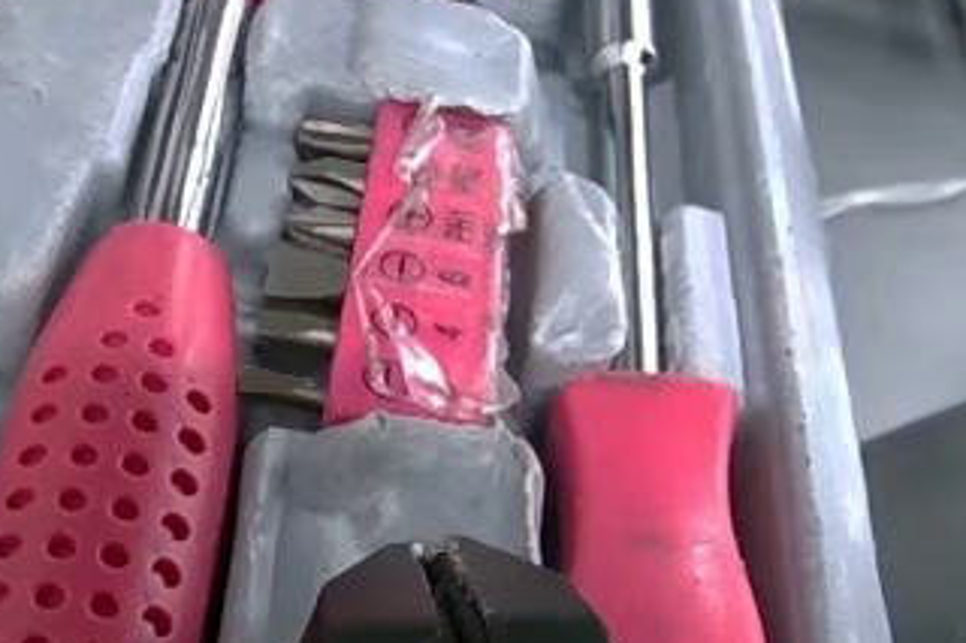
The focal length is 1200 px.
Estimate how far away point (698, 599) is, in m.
0.110
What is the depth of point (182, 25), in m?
0.145
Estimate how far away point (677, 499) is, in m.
0.116
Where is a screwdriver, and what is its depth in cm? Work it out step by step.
Location: (641, 433)
Edge pixels: (552, 412), (729, 388)
Size in pixels = sqrt((729 - 552)**2 + (412 - 388)**2) = 179 px
Real size ~ 1.9 cm
Distance from the camera = focal length * real size / size in pixels = 1200 * 1.9 / 179 = 12.7 cm
